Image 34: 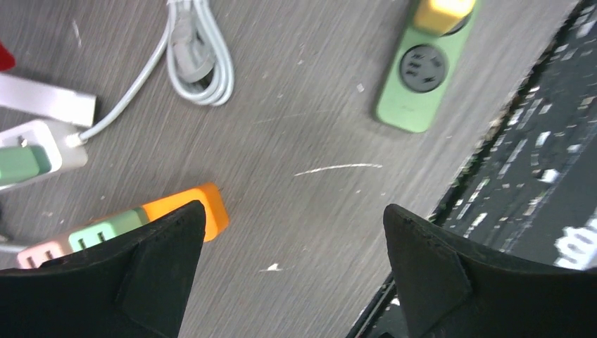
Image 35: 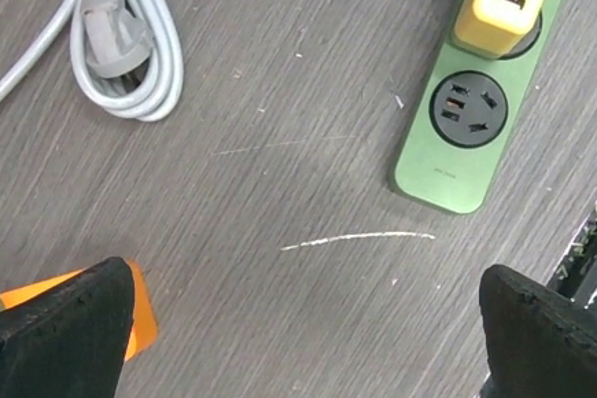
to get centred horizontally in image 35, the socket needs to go left.
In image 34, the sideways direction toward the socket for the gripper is right.
